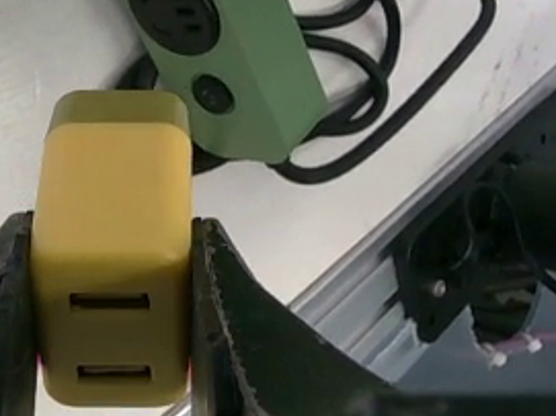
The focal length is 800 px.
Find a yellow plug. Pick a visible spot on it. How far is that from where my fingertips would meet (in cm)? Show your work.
Where the fingertips would meet: pixel (122, 225), depth: about 14.8 cm
Yellow plug: pixel (109, 230), depth: about 12.3 cm
Ahead = object depth - fingertip depth = 12.3 - 14.8 = -2.5 cm
Right of the fingertips: about -0.1 cm
Down from the fingertips: about -0.3 cm
Total distance = sqrt(ahead^2 + right^2 + down^2) = sqrt((-2.5)^2 + (-0.1)^2 + (-0.3)^2) = 2.5 cm
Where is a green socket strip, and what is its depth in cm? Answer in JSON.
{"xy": [251, 91], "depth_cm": 26.5}
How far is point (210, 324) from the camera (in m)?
0.093
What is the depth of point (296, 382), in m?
0.073
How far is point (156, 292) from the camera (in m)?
0.123
